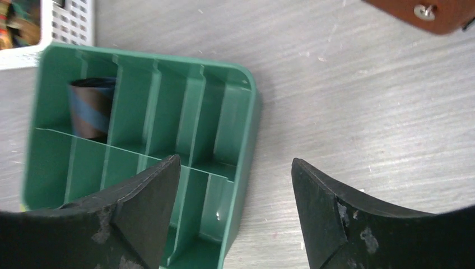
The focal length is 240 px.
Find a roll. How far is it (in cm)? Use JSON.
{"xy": [92, 109], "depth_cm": 30.0}
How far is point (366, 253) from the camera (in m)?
0.064
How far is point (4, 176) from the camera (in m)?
0.470
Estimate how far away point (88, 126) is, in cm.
30.6
